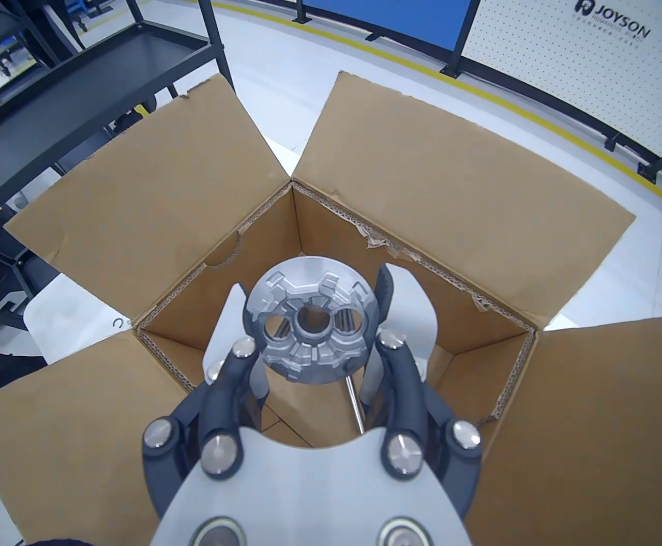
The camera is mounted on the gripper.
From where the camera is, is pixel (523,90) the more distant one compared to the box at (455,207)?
yep
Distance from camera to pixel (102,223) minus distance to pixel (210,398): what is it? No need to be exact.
131 mm
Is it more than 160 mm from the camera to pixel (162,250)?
yep
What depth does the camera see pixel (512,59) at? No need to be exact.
1412 mm
